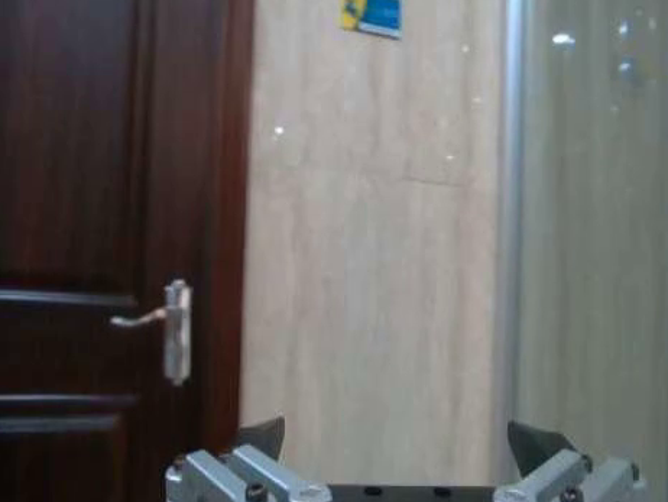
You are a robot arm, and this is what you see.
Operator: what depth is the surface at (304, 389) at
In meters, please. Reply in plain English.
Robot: The camera sees the surface at (304, 389) at a depth of 0.843 m.
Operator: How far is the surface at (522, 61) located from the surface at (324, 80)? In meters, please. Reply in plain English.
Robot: Taking depth into account, the surface at (522, 61) and the surface at (324, 80) are 0.398 m apart.
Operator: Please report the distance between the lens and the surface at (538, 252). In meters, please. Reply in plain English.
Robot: Looking through the camera, the surface at (538, 252) is about 0.877 m away.
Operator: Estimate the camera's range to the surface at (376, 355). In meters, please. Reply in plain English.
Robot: The depth of the surface at (376, 355) is 0.864 m.
